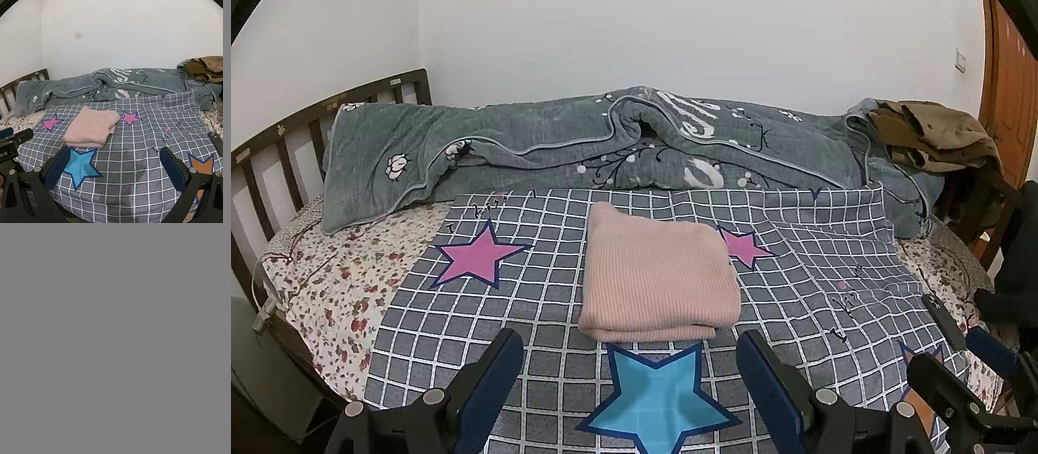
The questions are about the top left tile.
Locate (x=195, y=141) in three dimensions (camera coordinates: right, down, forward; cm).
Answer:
(32.2, 11.1, 29.8)

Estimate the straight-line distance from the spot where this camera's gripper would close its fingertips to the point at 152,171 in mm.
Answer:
219

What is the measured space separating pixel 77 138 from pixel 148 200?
31.6cm

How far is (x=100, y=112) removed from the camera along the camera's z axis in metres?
0.513

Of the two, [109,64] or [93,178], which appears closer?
[93,178]

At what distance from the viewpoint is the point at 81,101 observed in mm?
718

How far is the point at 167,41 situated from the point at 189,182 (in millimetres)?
1098

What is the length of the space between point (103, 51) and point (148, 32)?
481 mm

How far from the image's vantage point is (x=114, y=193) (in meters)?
0.236

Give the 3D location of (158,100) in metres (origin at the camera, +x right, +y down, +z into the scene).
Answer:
(0.278, -0.069, 0.582)

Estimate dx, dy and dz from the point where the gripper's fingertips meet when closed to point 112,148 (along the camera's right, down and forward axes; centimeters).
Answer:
(-0.4, 8.7, 23.0)

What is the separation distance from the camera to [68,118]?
593 millimetres

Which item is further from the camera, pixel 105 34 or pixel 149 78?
pixel 105 34

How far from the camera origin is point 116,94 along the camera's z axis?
675 millimetres

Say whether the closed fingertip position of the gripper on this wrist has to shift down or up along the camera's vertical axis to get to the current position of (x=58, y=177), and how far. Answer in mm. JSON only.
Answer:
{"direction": "down", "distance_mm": 17}

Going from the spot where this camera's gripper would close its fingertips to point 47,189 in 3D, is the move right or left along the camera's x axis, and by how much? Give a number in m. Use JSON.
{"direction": "left", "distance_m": 0.058}

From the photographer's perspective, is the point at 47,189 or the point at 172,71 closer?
the point at 47,189

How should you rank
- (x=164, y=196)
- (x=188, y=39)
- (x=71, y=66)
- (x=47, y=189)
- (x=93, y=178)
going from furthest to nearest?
(x=71, y=66) → (x=188, y=39) → (x=93, y=178) → (x=164, y=196) → (x=47, y=189)

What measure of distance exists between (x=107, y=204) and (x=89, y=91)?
26.08 inches

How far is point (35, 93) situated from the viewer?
776 mm

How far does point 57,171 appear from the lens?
7.6 centimetres

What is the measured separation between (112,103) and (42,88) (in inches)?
27.39

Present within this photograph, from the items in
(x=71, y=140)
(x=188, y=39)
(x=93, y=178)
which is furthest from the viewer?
(x=188, y=39)

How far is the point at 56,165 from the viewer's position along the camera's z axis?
0.249ft

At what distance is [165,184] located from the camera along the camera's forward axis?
0.219 m

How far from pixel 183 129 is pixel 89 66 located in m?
1.023

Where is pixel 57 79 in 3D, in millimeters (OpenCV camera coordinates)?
(-692, -415, 1195)
